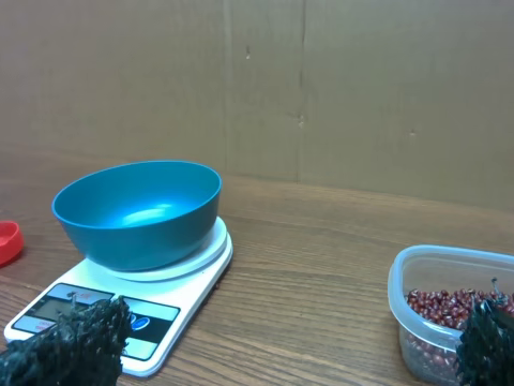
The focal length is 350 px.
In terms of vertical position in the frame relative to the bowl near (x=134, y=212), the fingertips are further down.
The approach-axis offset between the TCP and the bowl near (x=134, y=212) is 310 mm.
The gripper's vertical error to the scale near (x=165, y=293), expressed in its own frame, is 160 mm down.
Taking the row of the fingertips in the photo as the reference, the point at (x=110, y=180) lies above it.
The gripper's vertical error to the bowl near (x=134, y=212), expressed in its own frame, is 133 mm down.
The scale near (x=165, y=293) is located 285 mm from the end effector's fingertips.
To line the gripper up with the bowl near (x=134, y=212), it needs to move 209 mm left.
